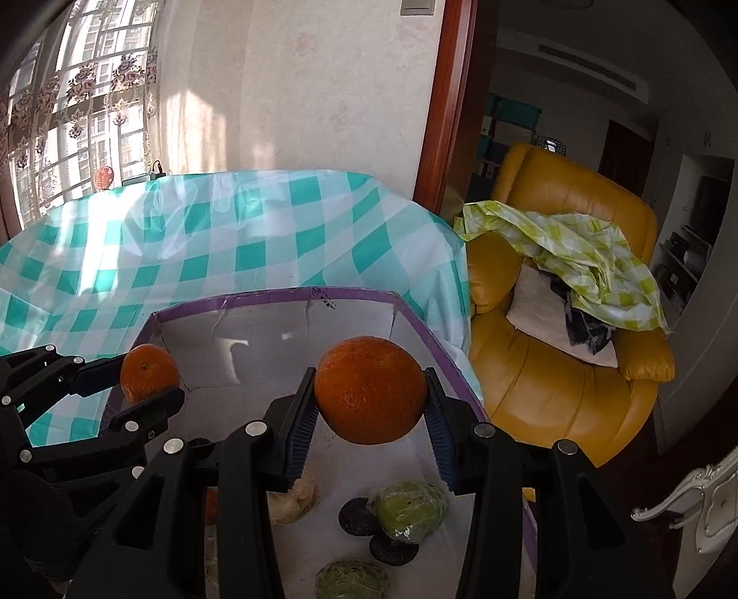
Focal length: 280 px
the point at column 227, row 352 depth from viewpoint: 26.4 cm
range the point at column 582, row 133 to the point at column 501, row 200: 371.8 cm
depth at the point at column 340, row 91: 61.8 cm
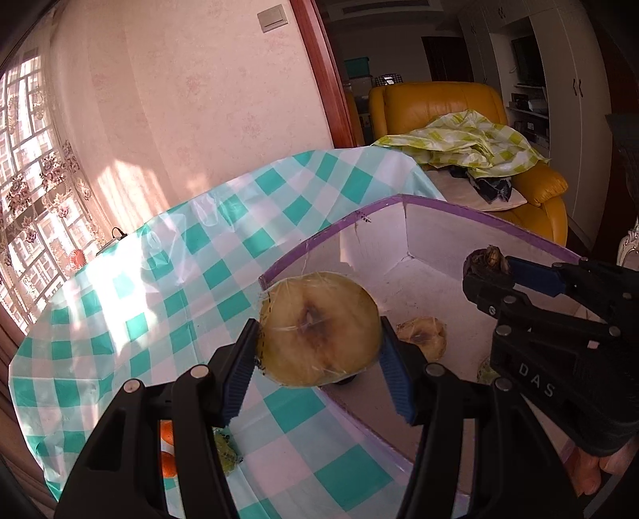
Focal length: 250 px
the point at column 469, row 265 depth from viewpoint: 14.2 cm
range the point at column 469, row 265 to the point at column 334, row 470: 22.1 cm
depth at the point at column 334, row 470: 17.6 cm
